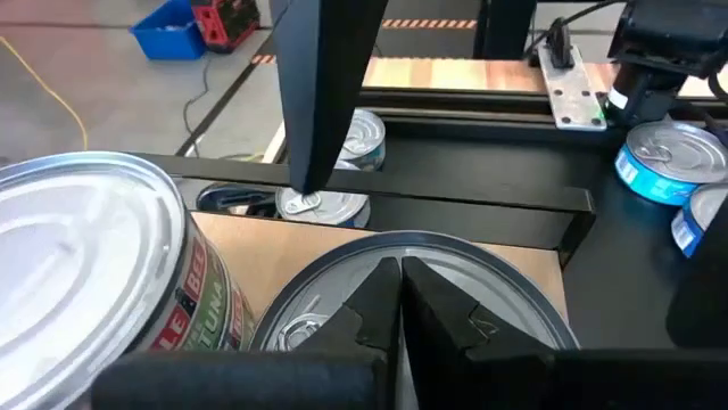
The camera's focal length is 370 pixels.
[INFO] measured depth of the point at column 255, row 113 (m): 1.78
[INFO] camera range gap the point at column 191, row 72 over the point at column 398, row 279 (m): 1.97
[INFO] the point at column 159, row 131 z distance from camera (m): 1.74
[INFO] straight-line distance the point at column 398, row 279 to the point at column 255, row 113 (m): 1.84
